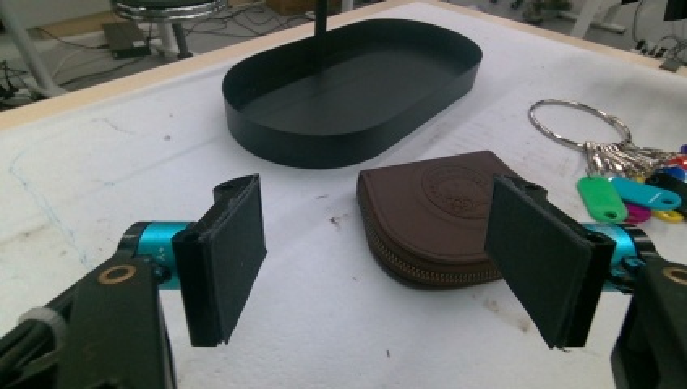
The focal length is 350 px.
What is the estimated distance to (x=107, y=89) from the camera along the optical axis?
13.20 inches

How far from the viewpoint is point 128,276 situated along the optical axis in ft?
0.217

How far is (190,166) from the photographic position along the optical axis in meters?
0.251

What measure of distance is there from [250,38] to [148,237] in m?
2.136

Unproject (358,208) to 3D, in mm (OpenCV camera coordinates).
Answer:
(11, 10, 230)

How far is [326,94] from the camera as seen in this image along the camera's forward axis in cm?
33.8

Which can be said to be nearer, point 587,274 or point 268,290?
point 587,274

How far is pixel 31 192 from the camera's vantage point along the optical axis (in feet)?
0.730

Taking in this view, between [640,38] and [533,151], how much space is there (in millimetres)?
2889

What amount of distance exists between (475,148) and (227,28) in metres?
2.151

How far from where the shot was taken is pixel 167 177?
0.241 m

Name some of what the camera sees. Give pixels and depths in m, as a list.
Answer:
- pouch (441,213): 0.193 m

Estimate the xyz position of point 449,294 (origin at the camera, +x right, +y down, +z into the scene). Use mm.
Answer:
(58, 54, 188)

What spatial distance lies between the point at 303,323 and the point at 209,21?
2387 millimetres

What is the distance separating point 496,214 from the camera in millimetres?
109

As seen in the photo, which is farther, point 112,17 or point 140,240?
point 112,17

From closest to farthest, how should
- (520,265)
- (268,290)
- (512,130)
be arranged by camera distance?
(520,265), (268,290), (512,130)

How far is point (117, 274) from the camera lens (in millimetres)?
67
